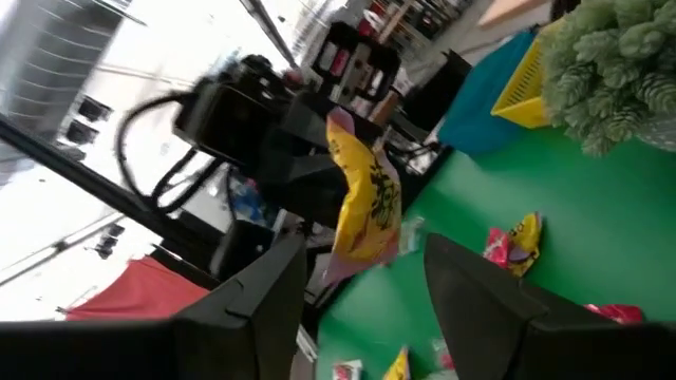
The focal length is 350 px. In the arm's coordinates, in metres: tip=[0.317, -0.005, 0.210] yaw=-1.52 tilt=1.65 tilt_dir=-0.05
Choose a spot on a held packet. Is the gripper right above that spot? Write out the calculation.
Held packet: at (363, 201)
Going straight down, the gripper lands: below the image
Offset right in the image ≈ 0.008 m
Offset up in the image ≈ 0.019 m
Image right, in the arm's axes = (cos(yaw), sin(yaw)) = (cos(-1.52), sin(-1.52)) = (0.051, -0.999)
Image up, in the arm's axes = (-sin(yaw), cos(yaw)) = (0.999, 0.051)
Move = offset right × image right + offset up × image up = 0.008 × (0.051, -0.999) + 0.019 × (0.999, 0.051) = (0.019, -0.007) m
Target = tip + move = (0.317, -0.005) + (0.019, -0.007) = (0.336, -0.012) m
Distance to move = √(0.019² + (-0.007)²) = 0.02025 m
Lined up (within 0.02 m)? 0.02025 ≥ 0.02, so no
